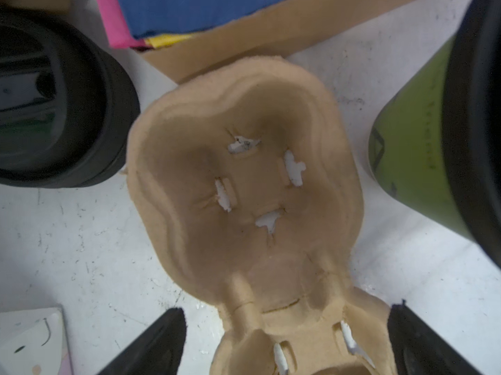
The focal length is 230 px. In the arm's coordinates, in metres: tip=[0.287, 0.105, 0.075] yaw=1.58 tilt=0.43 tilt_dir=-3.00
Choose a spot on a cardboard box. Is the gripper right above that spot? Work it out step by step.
Cardboard box: at (292, 24)
Going straight down, the gripper lands at: (292, 263)
Offset right in the image ≈ 0.001 m
Offset up in the image ≈ 0.126 m
Image right, in the arm's axes = (cos(yaw), sin(yaw)) = (cos(1.58), sin(1.58)) = (-0.009, 1.000)
Image up, in the arm's axes = (-sin(yaw), cos(yaw)) = (-1.000, -0.009)
Move = offset right × image right + offset up × image up = 0.001 × (-0.009, 1.000) + 0.126 × (-1.000, -0.009) = (-0.126, 0.000) m
Target = tip + move = (0.287, 0.105) + (-0.126, 0.000) = (0.161, 0.105) m
Distance to move = √((-0.126)² + 0.000²) = 0.126 m
Lined up (within 0.02 m)? 0.126 ≥ 0.02, so no
